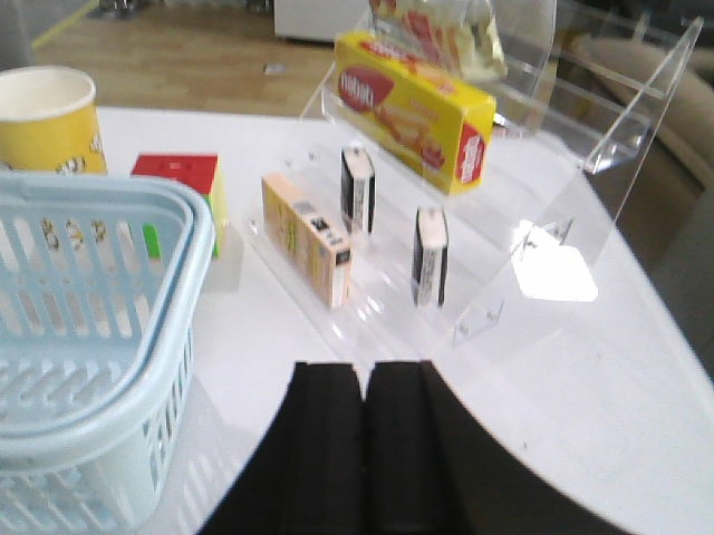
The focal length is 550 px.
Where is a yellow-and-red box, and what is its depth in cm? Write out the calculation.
Location: (430, 117)
Endpoints: (388, 148), (432, 64)
Span in the image = √((432 - 388)² + (148 - 64)²) = 95 px
Real span ≈ 8.7 cm
Depth = focal length · real span / span in the image = 550 · 8.7 / 95 = 50.4 cm
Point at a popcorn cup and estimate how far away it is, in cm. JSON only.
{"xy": [52, 116], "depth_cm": 51.1}
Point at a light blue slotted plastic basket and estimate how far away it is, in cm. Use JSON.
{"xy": [65, 236], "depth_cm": 42.9}
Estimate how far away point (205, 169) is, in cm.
60.1
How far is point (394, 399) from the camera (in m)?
0.101
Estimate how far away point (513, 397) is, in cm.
51.0
